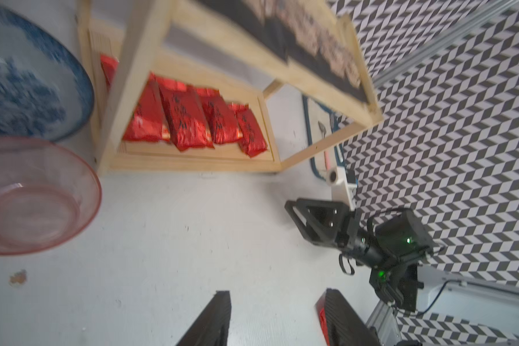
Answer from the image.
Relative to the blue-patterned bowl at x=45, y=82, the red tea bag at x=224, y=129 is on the right in the image.
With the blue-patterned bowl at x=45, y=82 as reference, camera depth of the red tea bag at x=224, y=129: farther.
